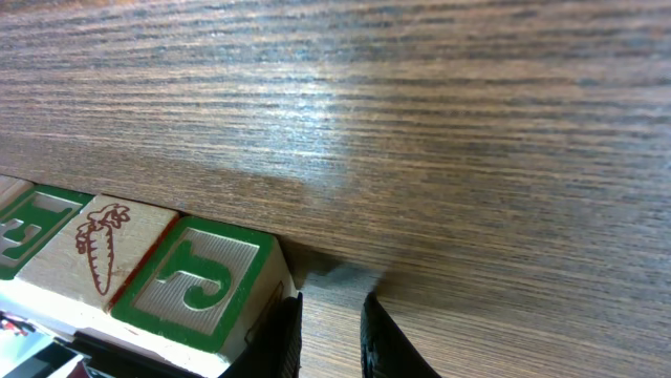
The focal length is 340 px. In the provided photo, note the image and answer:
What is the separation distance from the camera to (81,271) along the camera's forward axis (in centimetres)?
8.0

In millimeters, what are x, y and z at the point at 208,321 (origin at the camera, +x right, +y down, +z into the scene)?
(-26, 28, 71)

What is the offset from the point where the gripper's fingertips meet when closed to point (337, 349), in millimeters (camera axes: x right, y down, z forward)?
(2, 28, 39)

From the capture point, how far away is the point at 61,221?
0.313 feet

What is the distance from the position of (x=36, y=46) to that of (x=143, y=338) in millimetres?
63

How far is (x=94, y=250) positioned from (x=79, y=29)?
53 mm

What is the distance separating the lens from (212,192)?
79mm

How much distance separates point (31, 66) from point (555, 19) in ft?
0.294

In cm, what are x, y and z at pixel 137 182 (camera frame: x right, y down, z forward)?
(-5.0, -0.2, 8.7)

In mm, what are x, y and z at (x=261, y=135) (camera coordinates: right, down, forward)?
(-13, -9, 61)

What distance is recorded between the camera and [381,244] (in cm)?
7.3

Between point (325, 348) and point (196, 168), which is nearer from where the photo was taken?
point (196, 168)

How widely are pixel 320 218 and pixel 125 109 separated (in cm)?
4.5

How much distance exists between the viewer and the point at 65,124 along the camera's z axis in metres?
0.079

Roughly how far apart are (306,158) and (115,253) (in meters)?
0.058

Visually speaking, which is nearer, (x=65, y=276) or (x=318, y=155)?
(x=318, y=155)

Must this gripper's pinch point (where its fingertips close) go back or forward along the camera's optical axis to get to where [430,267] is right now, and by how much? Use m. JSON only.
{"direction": "back", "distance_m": 0.022}

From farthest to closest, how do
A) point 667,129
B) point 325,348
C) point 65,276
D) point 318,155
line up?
point 325,348, point 65,276, point 318,155, point 667,129

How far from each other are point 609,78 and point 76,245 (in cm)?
11.1

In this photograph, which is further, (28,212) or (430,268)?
(28,212)

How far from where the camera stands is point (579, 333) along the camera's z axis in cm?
7.3

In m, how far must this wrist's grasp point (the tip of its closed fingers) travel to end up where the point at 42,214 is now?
0.089

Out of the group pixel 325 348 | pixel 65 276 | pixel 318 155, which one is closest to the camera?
pixel 318 155

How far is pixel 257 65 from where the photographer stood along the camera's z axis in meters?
0.050

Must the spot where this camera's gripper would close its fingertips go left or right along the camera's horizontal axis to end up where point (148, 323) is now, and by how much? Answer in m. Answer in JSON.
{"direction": "left", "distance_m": 0.039}

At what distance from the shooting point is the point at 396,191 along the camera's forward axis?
0.196 ft

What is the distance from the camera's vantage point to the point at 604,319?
67mm
